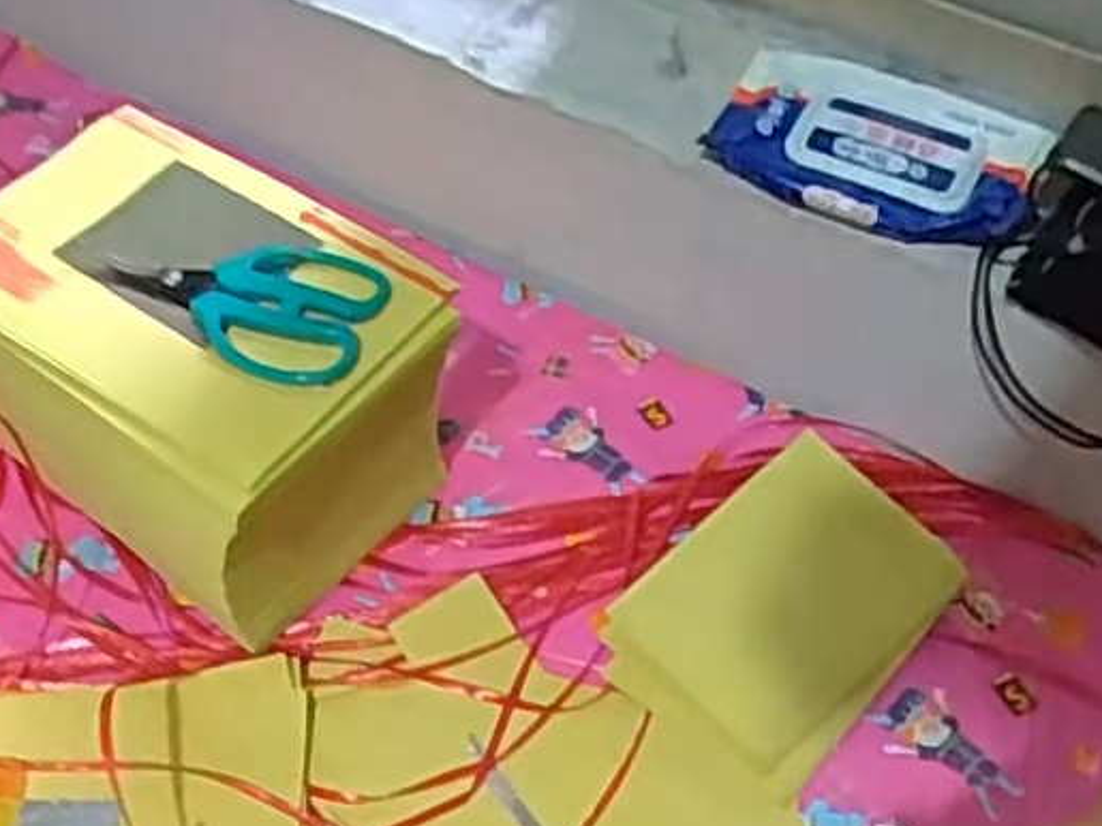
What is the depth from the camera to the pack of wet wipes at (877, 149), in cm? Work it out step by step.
Edges: (727, 102), (1027, 201)
True span across the line of sight ≈ 17.3 cm
Apparent span = √((1027 - 727)² + (201 - 102)²) = 316 px
Focal length ≈ 1270 px
Depth = focal length × true span / apparent span = 1270 × 17.3 / 316 = 69.5 cm
